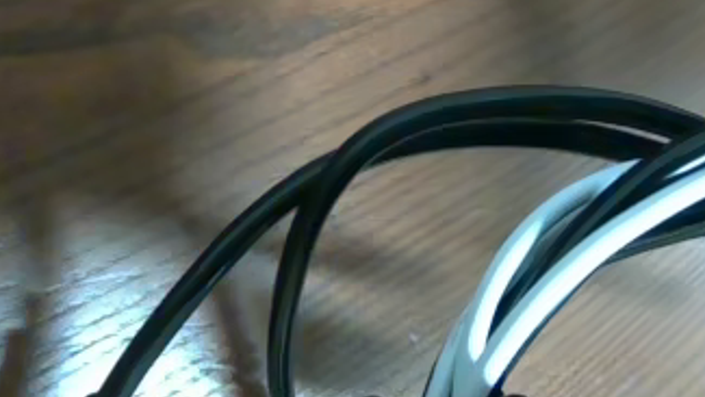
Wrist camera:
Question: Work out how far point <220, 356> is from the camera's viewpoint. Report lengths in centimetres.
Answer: about 14.3 cm

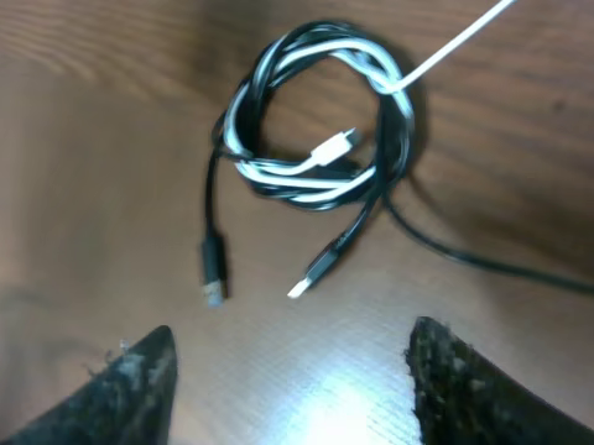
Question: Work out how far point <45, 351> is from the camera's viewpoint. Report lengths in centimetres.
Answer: about 31.2 cm

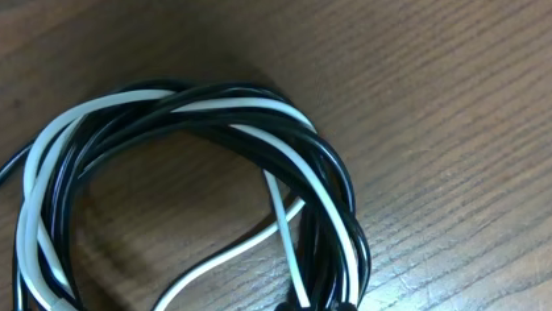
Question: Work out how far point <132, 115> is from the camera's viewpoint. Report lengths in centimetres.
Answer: about 14.2 cm

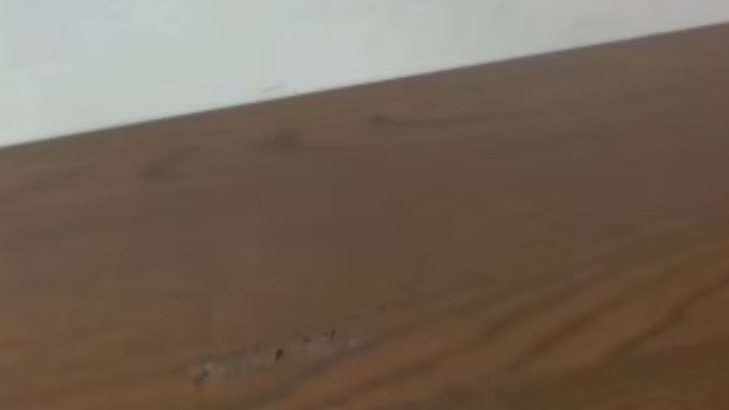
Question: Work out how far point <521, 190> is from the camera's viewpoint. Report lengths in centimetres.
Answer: about 46.9 cm

